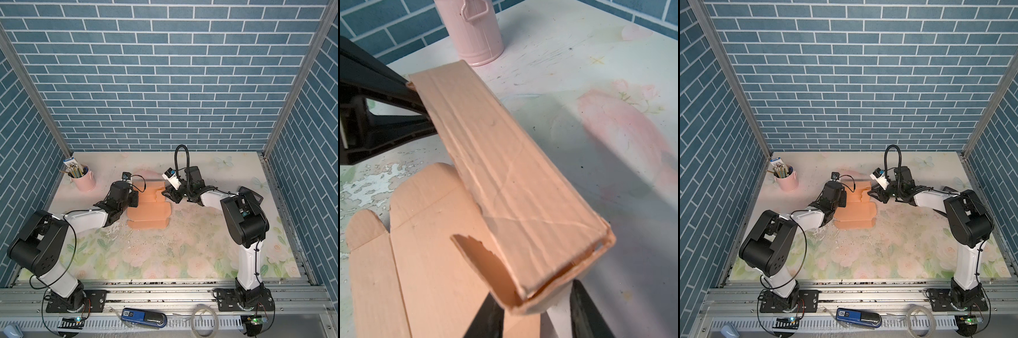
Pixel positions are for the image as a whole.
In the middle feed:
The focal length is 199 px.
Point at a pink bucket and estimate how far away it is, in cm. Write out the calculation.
Location: (474, 33)
Endpoints: (447, 31), (496, 18)
Size in the image = √((496 − 447)² + (31 − 18)²) = 51 px
True size ≈ 8.6 cm
Depth = focal length × true size ÷ size in the image = 199 × 8.6 ÷ 51 = 33.6 cm
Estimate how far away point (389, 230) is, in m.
0.224
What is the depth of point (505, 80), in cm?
33.9
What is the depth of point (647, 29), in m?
0.344
